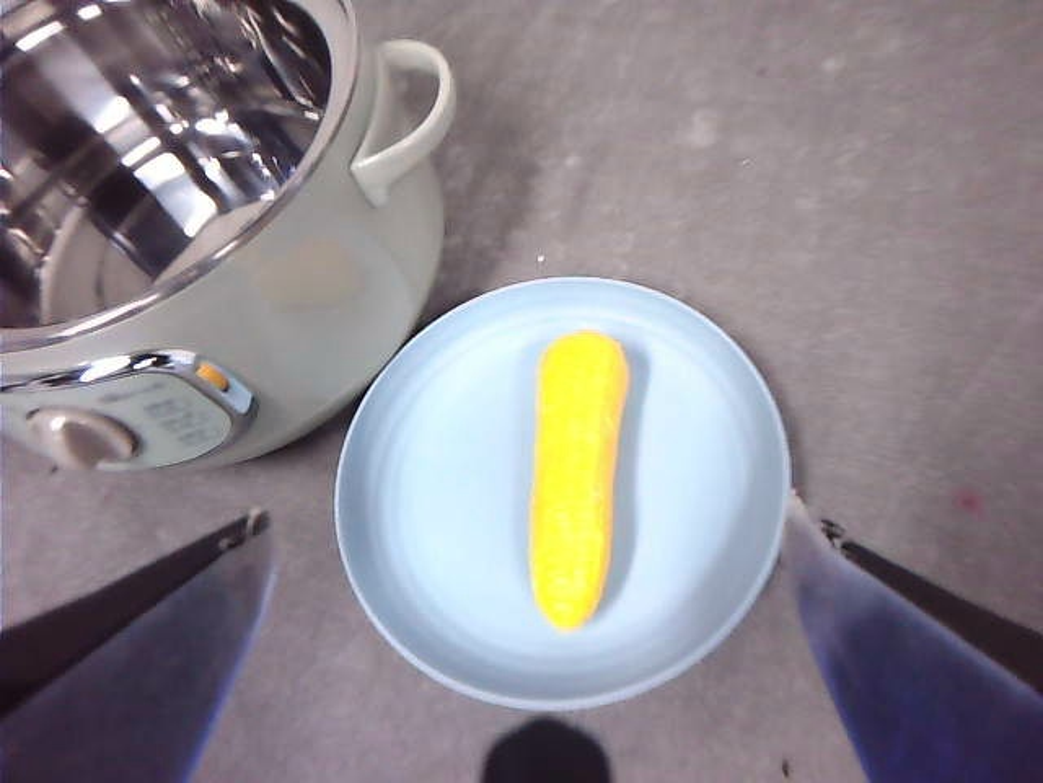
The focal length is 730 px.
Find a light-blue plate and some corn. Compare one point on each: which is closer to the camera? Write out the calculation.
Light-blue plate: at (435, 457), depth ~ 35.7 cm
Corn: at (580, 395), depth ~ 31.7 cm
Depths: 31.7 < 35.7
Closer to the camera: corn
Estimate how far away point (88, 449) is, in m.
0.298
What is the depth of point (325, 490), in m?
0.364
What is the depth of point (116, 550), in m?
0.370
